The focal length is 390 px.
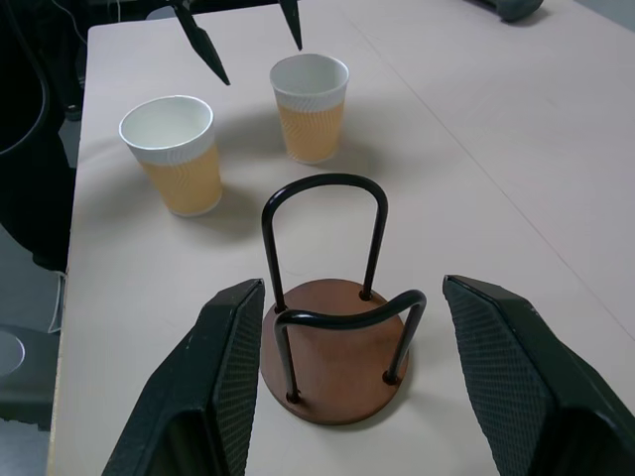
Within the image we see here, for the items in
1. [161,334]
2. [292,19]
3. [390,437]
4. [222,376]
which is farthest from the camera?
[292,19]

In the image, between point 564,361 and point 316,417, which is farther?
point 316,417

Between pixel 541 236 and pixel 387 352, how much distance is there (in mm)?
184

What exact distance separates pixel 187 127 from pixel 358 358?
0.244m

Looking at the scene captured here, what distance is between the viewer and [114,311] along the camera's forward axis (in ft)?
0.977

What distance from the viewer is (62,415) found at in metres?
0.250

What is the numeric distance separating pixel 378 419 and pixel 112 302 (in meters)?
0.216

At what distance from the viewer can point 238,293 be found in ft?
0.284

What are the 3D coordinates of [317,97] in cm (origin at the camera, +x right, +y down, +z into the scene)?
(0.5, -12.2, 34.3)

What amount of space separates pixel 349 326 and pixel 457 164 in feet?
0.987

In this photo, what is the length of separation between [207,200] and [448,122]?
28.5 cm

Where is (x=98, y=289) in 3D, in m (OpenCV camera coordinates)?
(-0.171, 0.043, 0.311)

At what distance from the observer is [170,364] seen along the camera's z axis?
0.067 meters

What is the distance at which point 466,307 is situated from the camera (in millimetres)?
91

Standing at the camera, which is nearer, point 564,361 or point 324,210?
point 564,361

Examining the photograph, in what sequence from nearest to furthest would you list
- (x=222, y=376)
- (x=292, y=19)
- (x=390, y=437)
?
(x=222, y=376) < (x=390, y=437) < (x=292, y=19)

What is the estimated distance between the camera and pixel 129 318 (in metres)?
0.294

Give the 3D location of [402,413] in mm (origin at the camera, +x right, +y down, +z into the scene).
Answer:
(57, 112, 244)

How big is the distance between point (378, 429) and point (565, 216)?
260 millimetres

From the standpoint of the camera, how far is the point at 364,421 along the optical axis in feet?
0.790

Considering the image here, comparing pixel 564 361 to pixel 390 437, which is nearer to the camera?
pixel 564 361

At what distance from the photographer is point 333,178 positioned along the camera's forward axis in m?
0.203

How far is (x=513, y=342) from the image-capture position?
6.9cm
